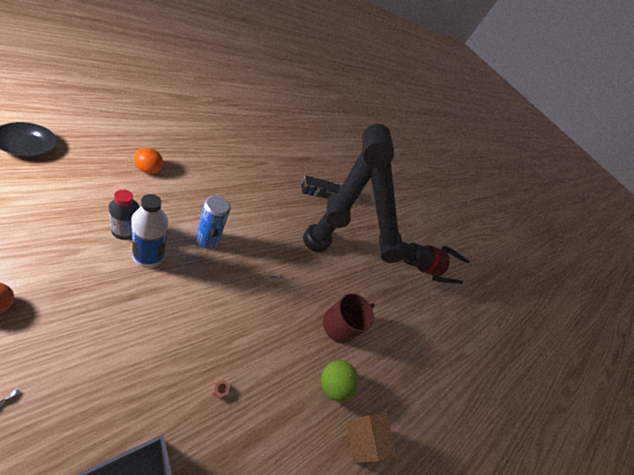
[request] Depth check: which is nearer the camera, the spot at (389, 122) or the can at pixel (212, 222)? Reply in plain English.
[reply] The can at pixel (212, 222).
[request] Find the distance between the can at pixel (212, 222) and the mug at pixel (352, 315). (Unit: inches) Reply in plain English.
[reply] The distance is about 15.9 in.
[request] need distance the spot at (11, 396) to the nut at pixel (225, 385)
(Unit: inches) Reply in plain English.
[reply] ~11.7 in
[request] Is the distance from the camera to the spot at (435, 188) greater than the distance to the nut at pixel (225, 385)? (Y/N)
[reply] Y
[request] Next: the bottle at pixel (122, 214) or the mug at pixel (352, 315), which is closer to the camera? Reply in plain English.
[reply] The bottle, it seems.
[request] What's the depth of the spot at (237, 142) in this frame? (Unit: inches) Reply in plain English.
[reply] Maybe 37.9 in.
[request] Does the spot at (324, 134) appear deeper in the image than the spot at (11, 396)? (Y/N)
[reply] Y
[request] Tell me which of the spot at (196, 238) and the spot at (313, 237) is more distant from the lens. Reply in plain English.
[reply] It's the spot at (313, 237).
